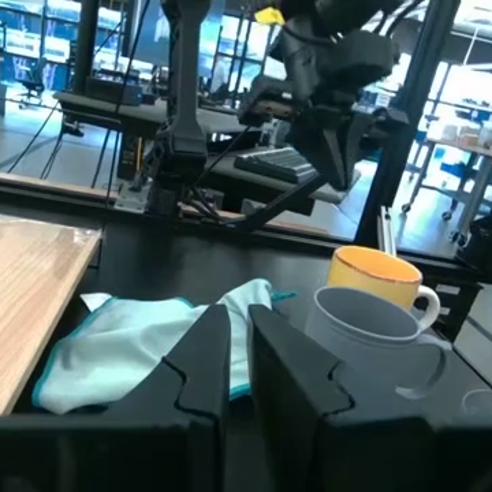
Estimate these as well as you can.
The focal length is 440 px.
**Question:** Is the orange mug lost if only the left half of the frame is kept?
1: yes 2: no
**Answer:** 1: yes

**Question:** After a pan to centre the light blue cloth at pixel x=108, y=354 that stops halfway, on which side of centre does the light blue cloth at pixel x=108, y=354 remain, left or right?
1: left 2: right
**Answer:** 1: left

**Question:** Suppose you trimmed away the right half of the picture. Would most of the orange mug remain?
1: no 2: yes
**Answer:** 1: no

